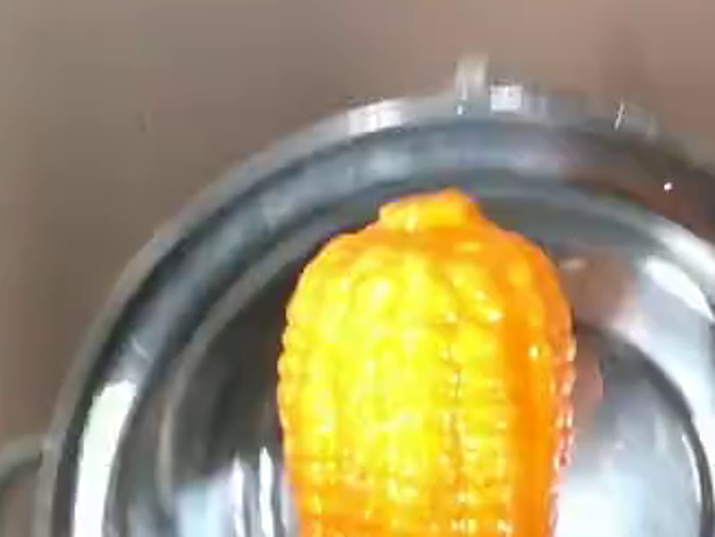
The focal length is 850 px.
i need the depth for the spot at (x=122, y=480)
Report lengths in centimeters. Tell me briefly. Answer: The spot at (x=122, y=480) has a depth from the camera of 19.6 cm.
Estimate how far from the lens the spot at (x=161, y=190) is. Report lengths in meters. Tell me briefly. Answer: Looking through the camera, the spot at (x=161, y=190) is about 0.408 m away.
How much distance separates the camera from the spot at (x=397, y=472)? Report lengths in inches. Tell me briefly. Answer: The camera sees the spot at (x=397, y=472) at a depth of 4.0 in.
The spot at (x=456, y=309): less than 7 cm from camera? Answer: no
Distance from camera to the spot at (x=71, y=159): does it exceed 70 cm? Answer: no
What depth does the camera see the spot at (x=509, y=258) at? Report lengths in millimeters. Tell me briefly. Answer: The z-distance from the camera to the spot at (x=509, y=258) is 104 mm.
